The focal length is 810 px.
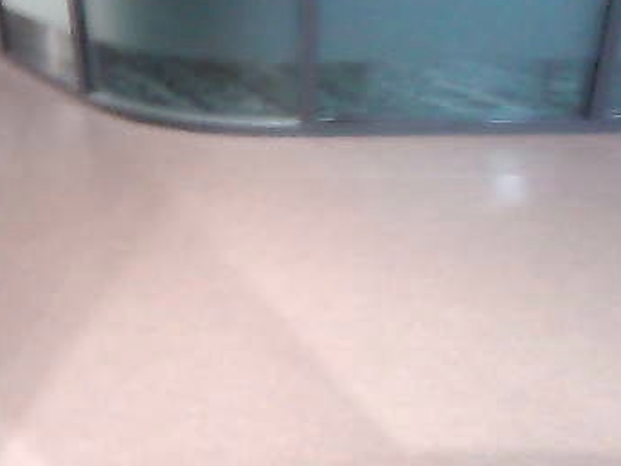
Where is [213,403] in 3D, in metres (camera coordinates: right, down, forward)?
(-0.180, 0.319, 1.499)

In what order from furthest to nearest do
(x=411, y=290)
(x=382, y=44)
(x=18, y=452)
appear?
(x=382, y=44) > (x=411, y=290) > (x=18, y=452)

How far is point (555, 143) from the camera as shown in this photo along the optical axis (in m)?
2.707

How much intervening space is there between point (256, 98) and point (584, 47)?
104.6 cm

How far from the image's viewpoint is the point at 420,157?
2.593 metres

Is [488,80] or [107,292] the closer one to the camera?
[107,292]

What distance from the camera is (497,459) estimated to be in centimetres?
140.9

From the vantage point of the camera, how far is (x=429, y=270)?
6.474ft

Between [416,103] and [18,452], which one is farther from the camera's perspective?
[416,103]

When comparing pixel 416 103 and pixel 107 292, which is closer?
pixel 107 292

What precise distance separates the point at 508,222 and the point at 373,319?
2.027 ft

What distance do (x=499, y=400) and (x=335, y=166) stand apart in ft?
3.660

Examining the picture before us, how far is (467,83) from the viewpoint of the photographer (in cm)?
276.3

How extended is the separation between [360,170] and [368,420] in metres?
1.145

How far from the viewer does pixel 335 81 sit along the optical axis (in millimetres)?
2740

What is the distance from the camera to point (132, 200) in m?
2.255

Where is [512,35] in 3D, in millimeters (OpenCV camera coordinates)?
(627, -621, 2692)

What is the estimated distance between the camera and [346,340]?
1.699 m

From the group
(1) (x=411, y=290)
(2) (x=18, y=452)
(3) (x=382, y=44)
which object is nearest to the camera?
(2) (x=18, y=452)

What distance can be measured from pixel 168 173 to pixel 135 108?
0.504m

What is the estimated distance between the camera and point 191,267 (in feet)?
6.370

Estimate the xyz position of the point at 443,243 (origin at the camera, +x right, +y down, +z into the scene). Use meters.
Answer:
(0.330, 0.028, 2.088)

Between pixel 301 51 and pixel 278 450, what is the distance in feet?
5.299
